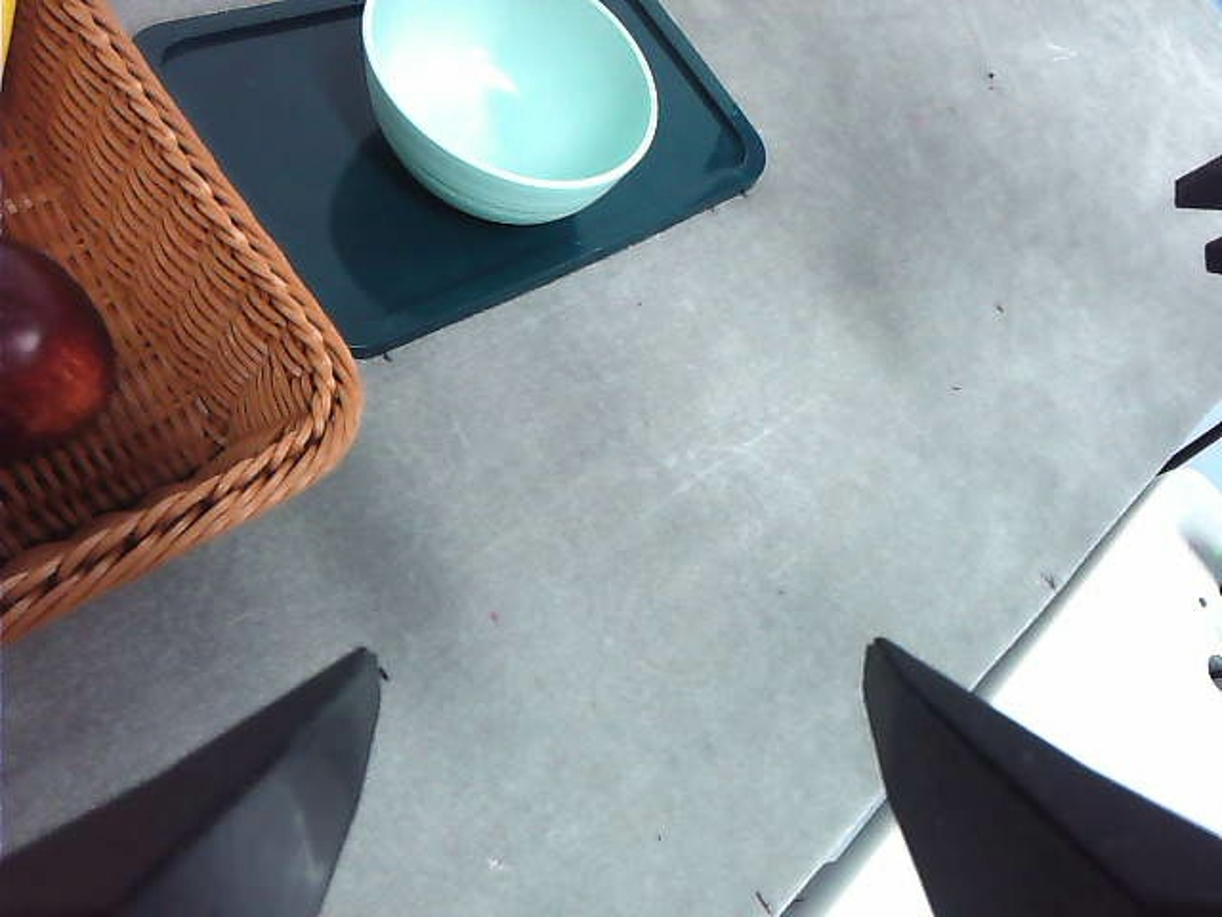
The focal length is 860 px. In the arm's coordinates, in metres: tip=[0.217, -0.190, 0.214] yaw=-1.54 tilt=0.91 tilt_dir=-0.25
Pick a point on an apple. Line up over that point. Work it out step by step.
Apple: pixel (58, 352)
Spot straight below the gripper: (433, 822)
Gap right in the image ≈ -0.123 m
Gap up in the image ≈ 0.107 m
Image right, in the arm's axes = (cos(yaw), sin(yaw)) = (cos(-1.54), sin(-1.54)) = (0.031, -1.000)
Image up, in the arm's axes = (-sin(yaw), cos(yaw)) = (1.000, 0.031)
Move = gap right · image right + gap up · image up = -0.123 · (0.031, -1.000) + 0.107 · (1.000, 0.031) = (0.103, 0.126) m
Goal = tip + move = (0.217, -0.190) + (0.103, 0.126) = (0.320, -0.064) m
Distance to move = √(0.103² + 0.126²) = 0.163 m
Lined up before the move (within 0.02 m)? 0.163 ≥ 0.02, so no
